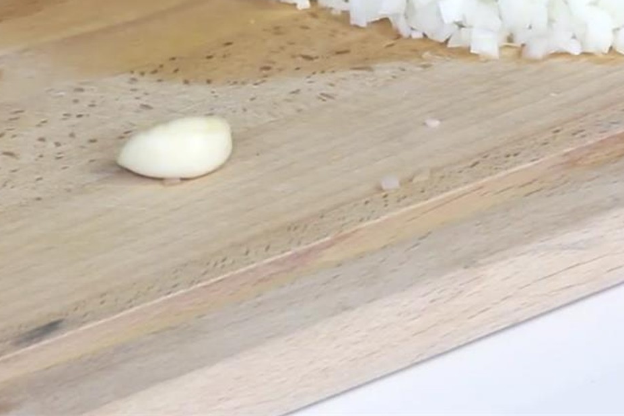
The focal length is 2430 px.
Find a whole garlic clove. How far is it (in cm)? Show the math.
Location: (178, 149)
Edge pixels: (118, 159), (232, 138)
Size in pixels = √((232 - 118)² + (159 - 138)²) = 116 px
Actual size ≈ 2.8 cm
Distance from the camera = focal length · actual size / size in pixels = 2430 · 2.8 / 116 = 58.7 cm
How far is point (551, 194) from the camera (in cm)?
57.3
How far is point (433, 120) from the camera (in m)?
0.604
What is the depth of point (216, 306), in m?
0.560
